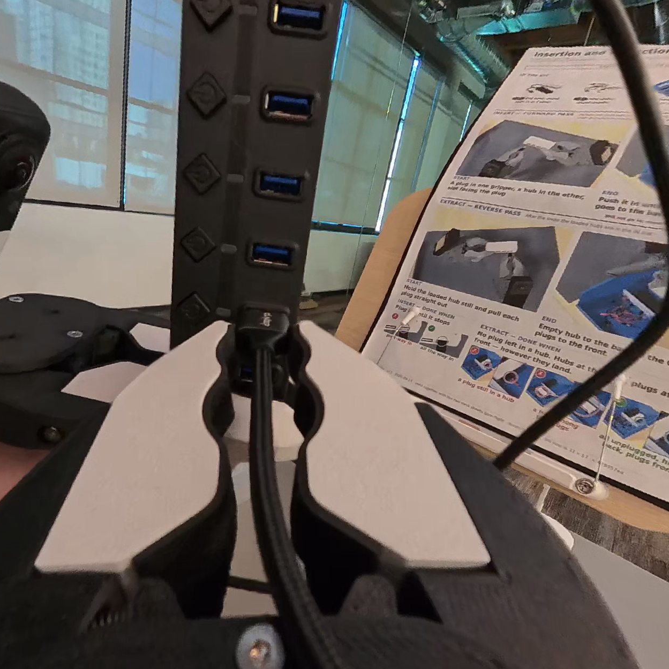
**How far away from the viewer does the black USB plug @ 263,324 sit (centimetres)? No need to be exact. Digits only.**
14

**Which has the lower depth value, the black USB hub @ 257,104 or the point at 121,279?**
black USB hub @ 257,104

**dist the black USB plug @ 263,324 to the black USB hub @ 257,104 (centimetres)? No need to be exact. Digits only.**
6

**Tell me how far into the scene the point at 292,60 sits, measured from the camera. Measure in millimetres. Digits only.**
121

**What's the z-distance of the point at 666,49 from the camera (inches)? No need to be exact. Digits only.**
20

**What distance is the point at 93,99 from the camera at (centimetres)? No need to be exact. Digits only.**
254

